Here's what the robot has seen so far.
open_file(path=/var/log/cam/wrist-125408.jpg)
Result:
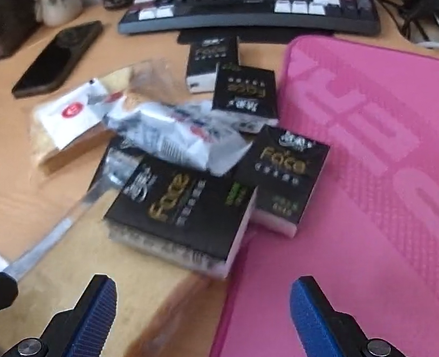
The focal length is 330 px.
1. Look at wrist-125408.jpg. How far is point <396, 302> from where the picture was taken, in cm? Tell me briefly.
15.6 centimetres from the camera.
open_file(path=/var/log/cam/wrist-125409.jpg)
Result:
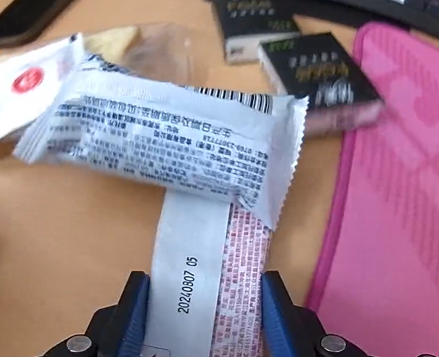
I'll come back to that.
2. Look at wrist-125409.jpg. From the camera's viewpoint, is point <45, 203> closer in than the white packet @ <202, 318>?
No
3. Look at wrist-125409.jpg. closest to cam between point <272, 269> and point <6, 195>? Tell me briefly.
Point <272, 269> sits closer.
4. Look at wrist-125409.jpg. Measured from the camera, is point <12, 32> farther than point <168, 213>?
Yes
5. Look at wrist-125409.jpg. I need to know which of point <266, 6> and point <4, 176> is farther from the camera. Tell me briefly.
Point <266, 6> is the farther one.
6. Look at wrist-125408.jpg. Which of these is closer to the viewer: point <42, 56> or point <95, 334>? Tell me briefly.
Point <95, 334> sits closer.
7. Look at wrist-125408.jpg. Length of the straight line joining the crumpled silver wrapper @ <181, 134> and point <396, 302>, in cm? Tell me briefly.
I'd say 15.7 centimetres.
